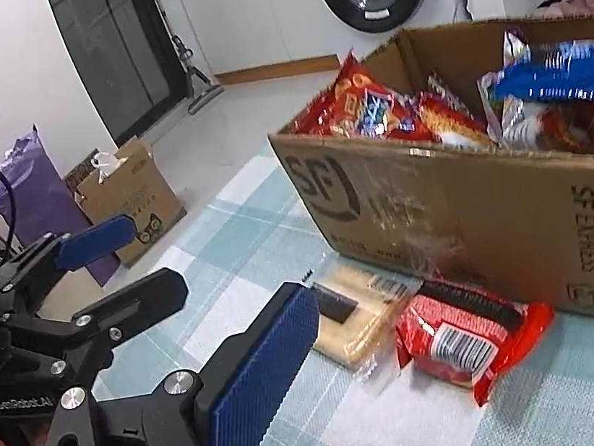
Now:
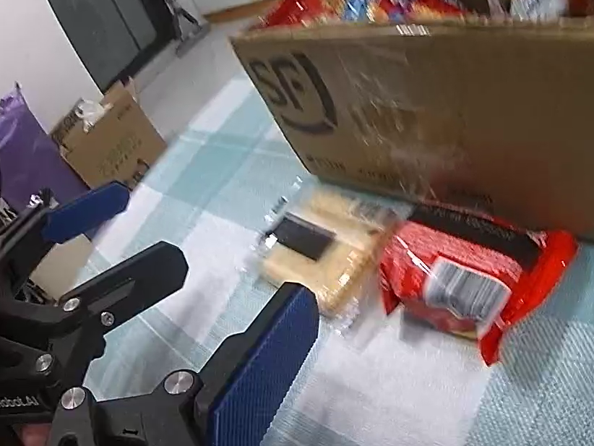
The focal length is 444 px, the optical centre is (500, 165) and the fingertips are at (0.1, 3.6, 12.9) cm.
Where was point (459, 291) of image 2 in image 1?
[457, 349]
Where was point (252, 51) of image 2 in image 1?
[289, 150]
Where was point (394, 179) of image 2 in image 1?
[406, 259]
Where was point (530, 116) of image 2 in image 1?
[510, 217]
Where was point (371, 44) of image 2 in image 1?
[389, 159]
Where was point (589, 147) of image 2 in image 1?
[556, 241]
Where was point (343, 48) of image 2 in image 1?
[367, 158]
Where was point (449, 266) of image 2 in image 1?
[449, 329]
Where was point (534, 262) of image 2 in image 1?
[517, 327]
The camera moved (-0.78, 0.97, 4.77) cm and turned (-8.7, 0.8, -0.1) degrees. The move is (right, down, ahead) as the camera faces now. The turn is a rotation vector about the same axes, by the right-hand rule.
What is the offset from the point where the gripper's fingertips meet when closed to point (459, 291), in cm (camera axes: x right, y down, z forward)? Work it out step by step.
Same point in image 1: (457, 349)
Lens distortion: too large to triangulate
Depth: about 15.6 cm
Right of the camera: about -1.5 cm
Down from the camera: about 4.6 cm
Offset = (right, down, depth) - fingertips = (-1.5, 4.6, 15.6) - (0.1, 3.6, 12.9) = (-1.6, 1.0, 2.7) cm
Is that point where the fingertips would close? no
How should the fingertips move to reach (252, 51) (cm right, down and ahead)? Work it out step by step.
Same point in image 1: (289, 150)
Lens distortion: too large to triangulate
Depth: about 17.9 cm
Right of the camera: about -11.6 cm
Down from the camera: about -5.3 cm
Offset = (right, down, depth) - fingertips = (-11.6, -5.3, 17.9) - (0.1, 3.6, 12.9) = (-11.7, -8.9, 5.0) cm
Is that point where the fingertips would close? no
